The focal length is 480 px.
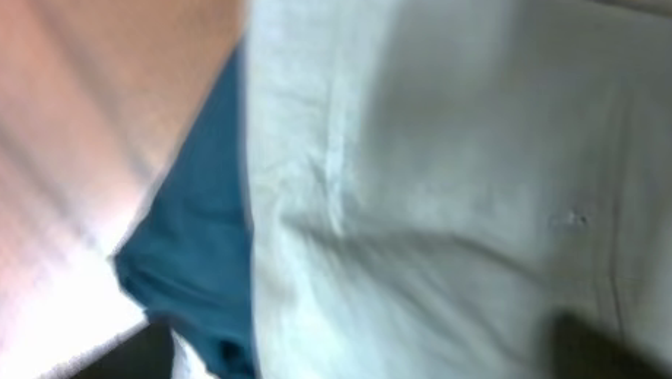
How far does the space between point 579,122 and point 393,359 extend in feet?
0.607

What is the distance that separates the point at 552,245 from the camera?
0.952 ft

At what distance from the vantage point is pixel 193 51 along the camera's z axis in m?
0.279

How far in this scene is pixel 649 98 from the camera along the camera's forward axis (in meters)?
0.281

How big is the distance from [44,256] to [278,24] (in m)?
0.195

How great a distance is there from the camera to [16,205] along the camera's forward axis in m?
0.287

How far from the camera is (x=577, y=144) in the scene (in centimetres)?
28.3

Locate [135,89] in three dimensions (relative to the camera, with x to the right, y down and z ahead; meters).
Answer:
(-0.117, -0.058, 0.281)

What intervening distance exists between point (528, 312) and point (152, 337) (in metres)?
0.262

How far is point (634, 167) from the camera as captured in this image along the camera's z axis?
0.934 ft

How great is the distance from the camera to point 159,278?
29.1cm

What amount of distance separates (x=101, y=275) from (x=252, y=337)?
96 mm

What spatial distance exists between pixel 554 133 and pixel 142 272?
26.3 cm

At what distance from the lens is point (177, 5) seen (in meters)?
0.276

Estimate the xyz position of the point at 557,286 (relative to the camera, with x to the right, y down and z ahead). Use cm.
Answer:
(14.0, 6.1, 29.3)

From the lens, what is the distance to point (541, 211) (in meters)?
0.288

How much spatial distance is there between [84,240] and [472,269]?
0.234 meters

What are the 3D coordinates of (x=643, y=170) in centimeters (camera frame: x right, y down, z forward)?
(19.3, -1.2, 28.5)
